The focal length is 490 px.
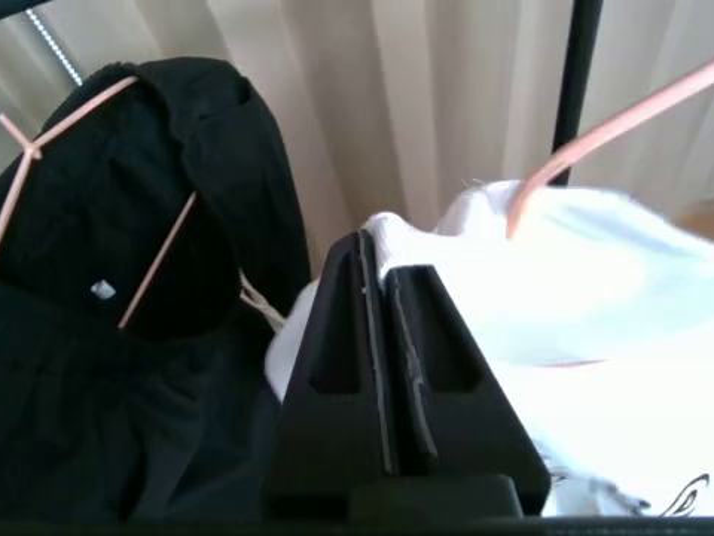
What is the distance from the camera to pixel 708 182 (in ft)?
4.190

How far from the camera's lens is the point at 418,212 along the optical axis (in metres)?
1.013

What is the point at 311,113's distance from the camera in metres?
0.775

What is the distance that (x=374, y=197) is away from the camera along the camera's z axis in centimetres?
94.6

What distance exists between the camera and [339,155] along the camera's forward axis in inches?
33.64

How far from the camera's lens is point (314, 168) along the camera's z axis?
0.864 meters

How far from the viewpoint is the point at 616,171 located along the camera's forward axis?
1.128 metres

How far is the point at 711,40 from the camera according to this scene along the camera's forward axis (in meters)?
0.872

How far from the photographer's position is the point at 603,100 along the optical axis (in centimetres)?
92.2
